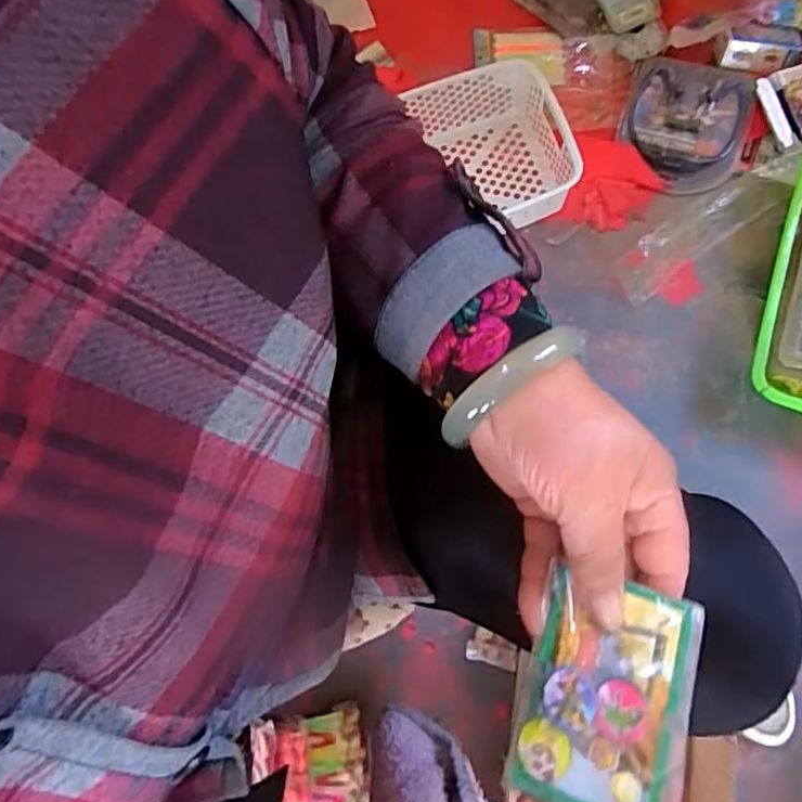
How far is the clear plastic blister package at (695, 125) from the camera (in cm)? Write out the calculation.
Edge pixels: (709, 65), (674, 192)
Actual size ≈ 17.2 cm
Size in pixels = √((709 − 674)² + (192 − 65)²) = 132 px
Focal length ≈ 630 px
Depth = focal length × actual size / size in pixels = 630 × 17.2 / 132 = 82.1 cm
